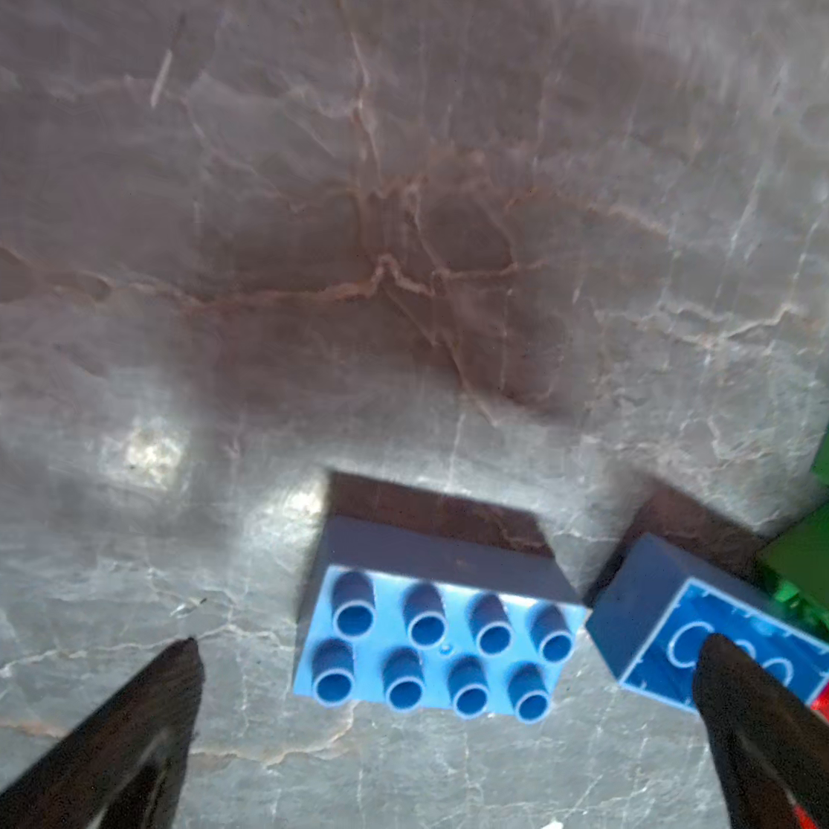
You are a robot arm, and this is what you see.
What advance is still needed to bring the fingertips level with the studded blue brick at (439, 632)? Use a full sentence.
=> Looking down the gripper's axis, the fingertips are behind the studded blue brick at (439, 632) by 15 millimeters.
